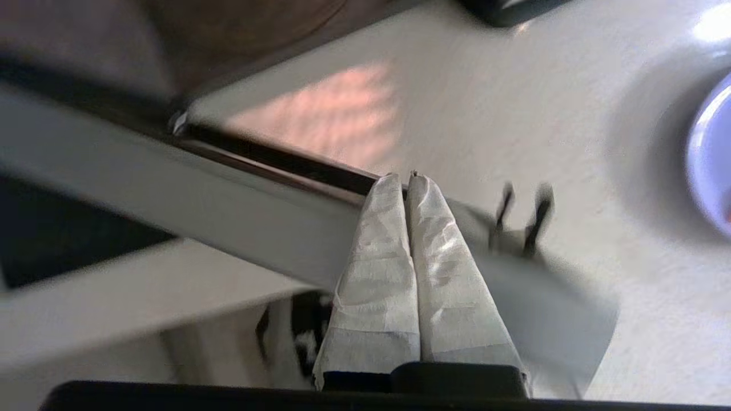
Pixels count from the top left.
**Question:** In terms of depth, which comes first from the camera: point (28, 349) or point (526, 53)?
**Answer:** Point (526, 53), it seems.

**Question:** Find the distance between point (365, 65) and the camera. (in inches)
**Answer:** Its depth is about 16in.

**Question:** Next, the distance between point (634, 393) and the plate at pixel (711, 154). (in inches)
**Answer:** Roughly 10in.

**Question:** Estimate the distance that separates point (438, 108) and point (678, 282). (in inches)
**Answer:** ~12in

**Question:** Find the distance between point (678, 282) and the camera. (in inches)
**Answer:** Somewhere near 15in.

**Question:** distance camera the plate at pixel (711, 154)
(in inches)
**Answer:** I'd estimate 14in.

